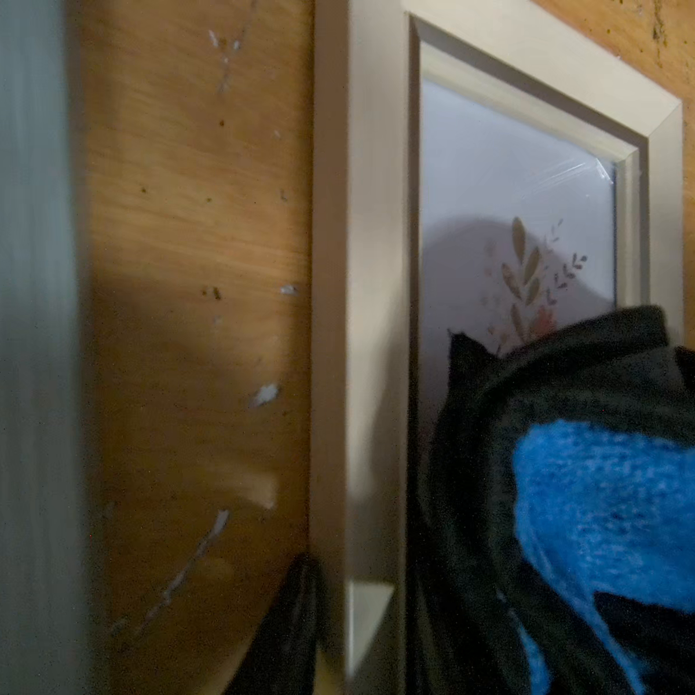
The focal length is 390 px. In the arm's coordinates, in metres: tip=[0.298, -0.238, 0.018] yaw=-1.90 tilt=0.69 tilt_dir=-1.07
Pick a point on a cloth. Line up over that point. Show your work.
Cloth: pixel (650, 512)
Where the gripper would land: (336, 553)
Offset right in the image ≈ 0.043 m
Offset up in the image ≈ 0.019 m
Image right, in the arm's axes = (cos(yaw), sin(yaw)) = (cos(-1.90), sin(-1.90)) = (-0.323, -0.946)
Image up, in the arm's axes = (-sin(yaw), cos(yaw)) = (0.946, -0.323)
Move = offset right × image right + offset up × image up = 0.043 × (-0.323, -0.946) + 0.019 × (0.946, -0.323) = (0.004, -0.047) m
Target = tip + move = (0.298, -0.238) + (0.004, -0.047) = (0.302, -0.285) m
Distance to move = √(0.004² + (-0.047)²) = 0.047 m
Lined up already (within 0.02 m)? 0.047 ≥ 0.02, so no
